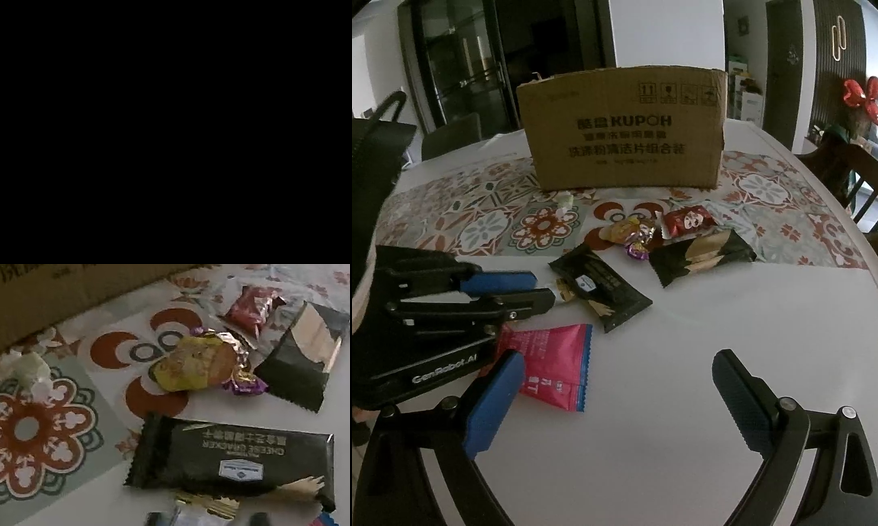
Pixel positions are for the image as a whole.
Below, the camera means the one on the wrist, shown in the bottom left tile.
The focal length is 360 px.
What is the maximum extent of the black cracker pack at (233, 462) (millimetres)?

90 mm

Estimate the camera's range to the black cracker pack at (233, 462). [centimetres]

15.2 cm

